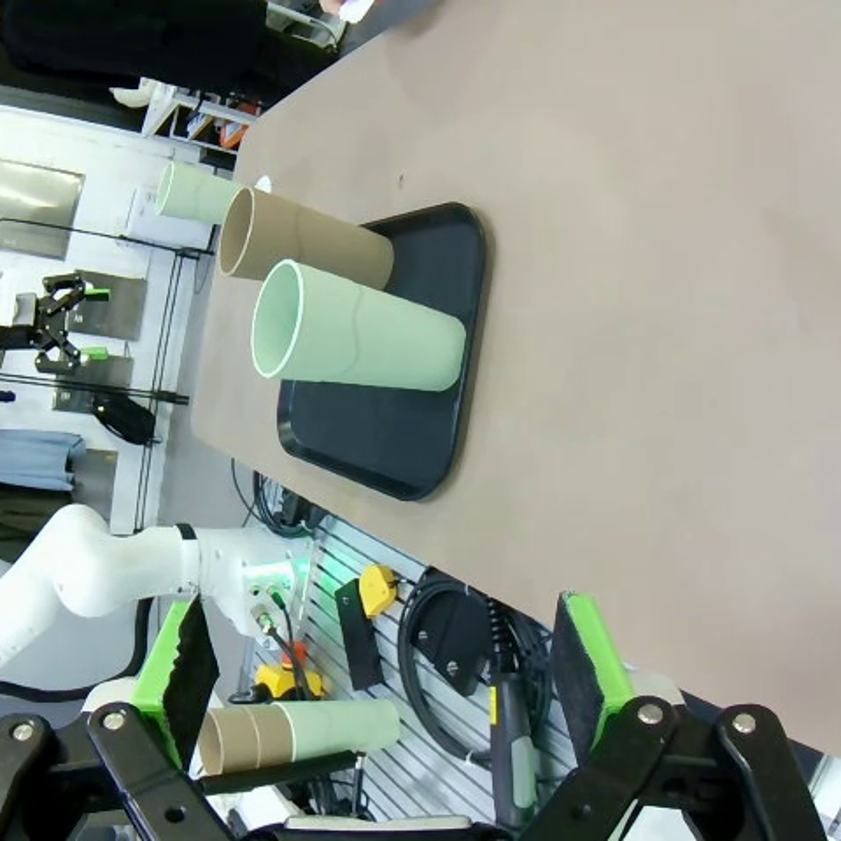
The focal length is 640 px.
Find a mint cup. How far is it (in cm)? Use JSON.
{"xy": [325, 328], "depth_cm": 42.9}
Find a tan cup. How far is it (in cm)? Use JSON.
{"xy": [270, 228], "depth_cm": 53.2}
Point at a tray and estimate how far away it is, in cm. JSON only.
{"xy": [388, 438], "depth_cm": 60.0}
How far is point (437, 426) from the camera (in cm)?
53.7
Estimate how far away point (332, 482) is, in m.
0.674
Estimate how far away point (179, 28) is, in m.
1.867
